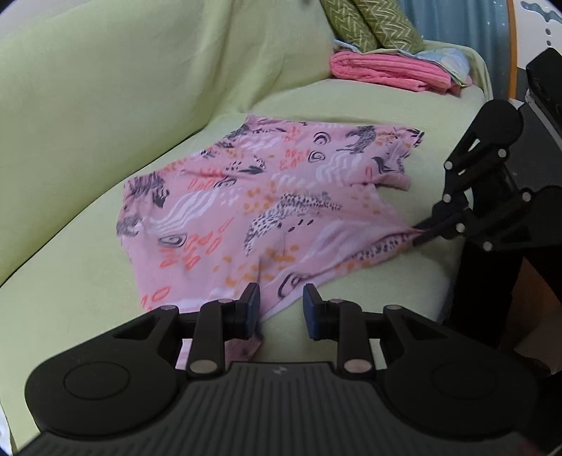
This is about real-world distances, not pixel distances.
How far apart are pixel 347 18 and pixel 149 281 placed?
1001 millimetres

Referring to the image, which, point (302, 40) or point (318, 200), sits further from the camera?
point (302, 40)

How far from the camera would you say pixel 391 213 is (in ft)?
0.89

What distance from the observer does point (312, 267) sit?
0.23 metres

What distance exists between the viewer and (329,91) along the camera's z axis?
703mm

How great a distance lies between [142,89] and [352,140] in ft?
1.50

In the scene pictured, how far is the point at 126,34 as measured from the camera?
372 mm

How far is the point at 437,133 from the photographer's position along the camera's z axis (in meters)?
0.43

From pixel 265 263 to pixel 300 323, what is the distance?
0.07 metres

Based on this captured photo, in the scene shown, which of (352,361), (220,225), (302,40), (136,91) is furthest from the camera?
(302,40)

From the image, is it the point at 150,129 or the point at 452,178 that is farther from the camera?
the point at 150,129

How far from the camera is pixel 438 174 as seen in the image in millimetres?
325

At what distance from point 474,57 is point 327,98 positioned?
0.84m

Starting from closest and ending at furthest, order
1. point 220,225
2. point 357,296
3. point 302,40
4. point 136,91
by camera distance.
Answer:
point 357,296 → point 220,225 → point 136,91 → point 302,40

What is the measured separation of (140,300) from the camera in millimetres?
234

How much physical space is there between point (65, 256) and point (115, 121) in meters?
0.29

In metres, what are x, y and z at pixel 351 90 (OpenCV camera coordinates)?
(0.208, -0.420, 0.693)

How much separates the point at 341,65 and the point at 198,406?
1002mm

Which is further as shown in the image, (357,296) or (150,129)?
(150,129)

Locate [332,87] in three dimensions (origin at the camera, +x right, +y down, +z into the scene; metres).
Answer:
(0.157, -0.454, 0.741)

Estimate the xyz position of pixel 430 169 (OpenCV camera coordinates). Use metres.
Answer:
(0.219, -0.088, 0.337)

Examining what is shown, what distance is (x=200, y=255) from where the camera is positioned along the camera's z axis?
0.873 feet

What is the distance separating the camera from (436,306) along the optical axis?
0.19 metres
